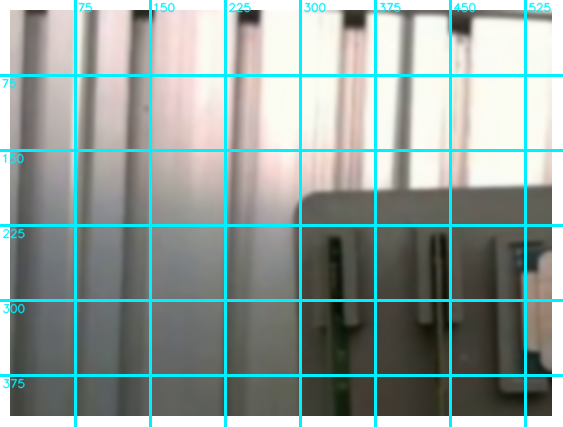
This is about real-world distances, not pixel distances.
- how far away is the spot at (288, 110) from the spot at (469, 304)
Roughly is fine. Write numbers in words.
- Ten centimetres.
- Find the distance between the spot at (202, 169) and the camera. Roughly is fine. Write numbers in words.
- Thirty-three centimetres.
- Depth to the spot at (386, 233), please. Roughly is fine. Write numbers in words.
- Thirty centimetres.
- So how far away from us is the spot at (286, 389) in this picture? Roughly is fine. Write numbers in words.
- Thirty-one centimetres.
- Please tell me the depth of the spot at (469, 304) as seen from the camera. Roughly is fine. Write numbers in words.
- Twenty-nine centimetres.
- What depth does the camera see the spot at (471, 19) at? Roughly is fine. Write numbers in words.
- Thirty-two centimetres.
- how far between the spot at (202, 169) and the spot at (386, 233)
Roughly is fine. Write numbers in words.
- Seven centimetres.
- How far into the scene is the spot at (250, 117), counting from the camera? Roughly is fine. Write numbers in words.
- Thirty-three centimetres.
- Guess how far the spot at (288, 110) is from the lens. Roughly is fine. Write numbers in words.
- Thirty-two centimetres.
